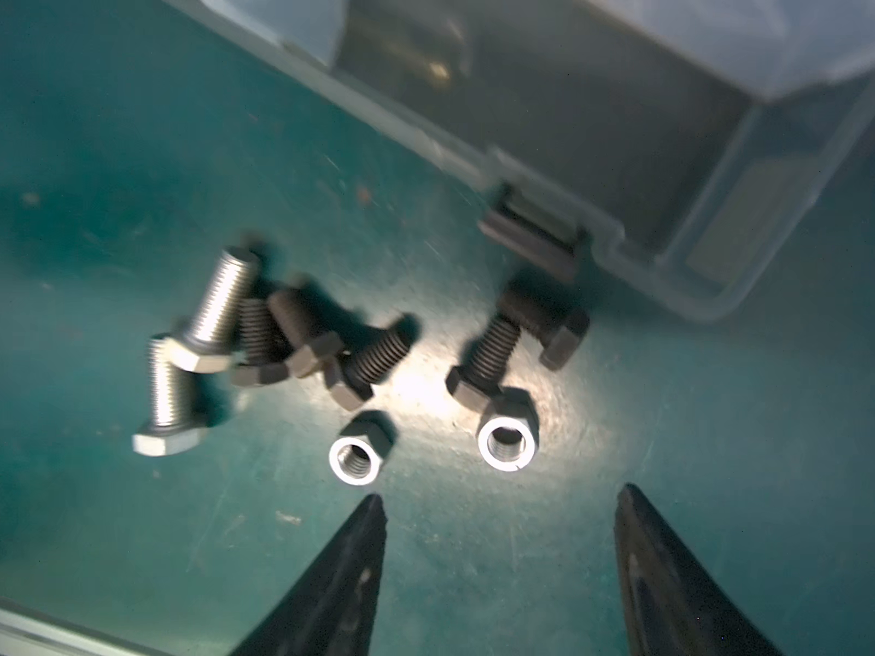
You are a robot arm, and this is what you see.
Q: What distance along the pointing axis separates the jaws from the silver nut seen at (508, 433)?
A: ~5.7cm
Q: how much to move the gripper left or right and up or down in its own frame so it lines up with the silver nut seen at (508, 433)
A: right: 1.0cm; down: 2.4cm
